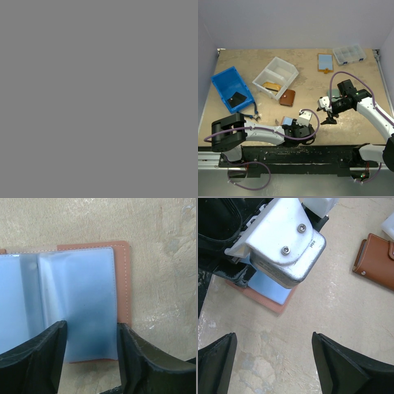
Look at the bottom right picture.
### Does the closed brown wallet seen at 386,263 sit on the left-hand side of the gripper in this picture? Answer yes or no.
No.

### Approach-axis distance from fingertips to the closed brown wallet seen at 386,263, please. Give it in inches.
6.9 in.

